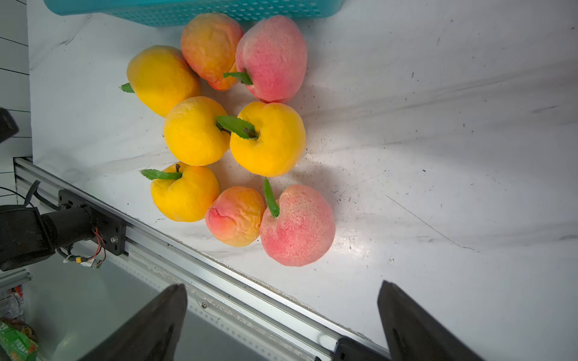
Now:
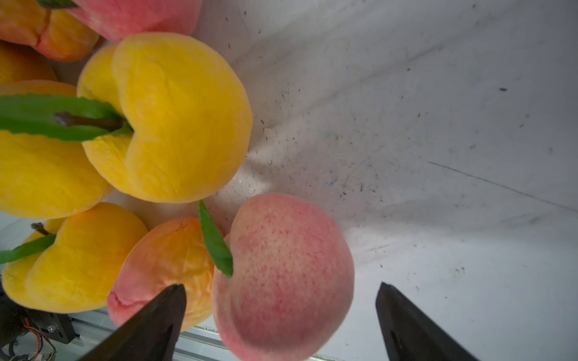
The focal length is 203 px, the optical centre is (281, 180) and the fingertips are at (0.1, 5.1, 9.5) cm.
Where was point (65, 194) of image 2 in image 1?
[207, 155]
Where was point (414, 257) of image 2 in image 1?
[368, 246]
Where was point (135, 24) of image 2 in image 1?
[272, 97]
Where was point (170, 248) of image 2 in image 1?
[244, 198]
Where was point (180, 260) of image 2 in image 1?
[248, 205]
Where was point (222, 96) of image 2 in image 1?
[299, 137]
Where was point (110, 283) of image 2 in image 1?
[202, 207]
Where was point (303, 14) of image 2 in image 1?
[341, 107]
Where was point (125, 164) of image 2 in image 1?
[250, 152]
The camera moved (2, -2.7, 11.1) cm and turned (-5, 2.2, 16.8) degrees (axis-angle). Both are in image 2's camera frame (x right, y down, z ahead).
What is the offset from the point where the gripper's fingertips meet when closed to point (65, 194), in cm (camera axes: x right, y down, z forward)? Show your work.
Same point in image 1: (207, 155)
Lens distortion: small
Corrected for the turn = (207, 155) rotated by (5, -2.2, -16.8) degrees = (191, 161)
Parallax in x = 191 - 65 = 126 px
Pixels from centre = 191 - 281 = -90 px
Depth = (focal length * move right - pixels from centre * move ahead) / parallax = (203 * 2 - (-90) * 11.1) / 126 = (406 - (-999)) / 126 = 1405 / 126 = 11.2 cm
Right of the camera = (x - centre x) * depth / focal length = (65 - 281) * 11.2 / 203 = -11.9 cm
Down from the camera = (y - centre y) * depth / focal length = (194 - 180) * 11.2 / 203 = 0.8 cm
From the fingertips = (right, down, depth) - fingertips = (-11.9, 0.8, 11.2) - (0.1, 5.1, 9.5) = (-12.0, -4.3, 1.7) cm
If I closed now, would that point be between the fingertips? no
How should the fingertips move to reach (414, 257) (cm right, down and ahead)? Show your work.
Same point in image 1: (368, 246)
Lens distortion: small
Corrected for the turn = (368, 246) rotated by (5, -2.2, -16.8) degrees = (370, 201)
Parallax in y = 201 - 257 = -56 px
Pixels from centre = 201 - 180 = 21 px
Depth = (focal length * move down - pixels from centre * move ahead) / parallax = (203 * (-2.7) - 21 * 11.1) / (-56) = (-548.1 - 233.1) / (-56) = -781.2 / (-56) = 14.0 cm
Right of the camera ≈ 9.2 cm
Down from the camera ≈ 4.9 cm
From the fingertips = (right, down, depth) - fingertips = (9.2, 4.9, 14.0) - (0.1, 5.1, 9.5) = (9.1, -0.2, 4.5) cm
If I closed now, would that point be between the fingertips? no
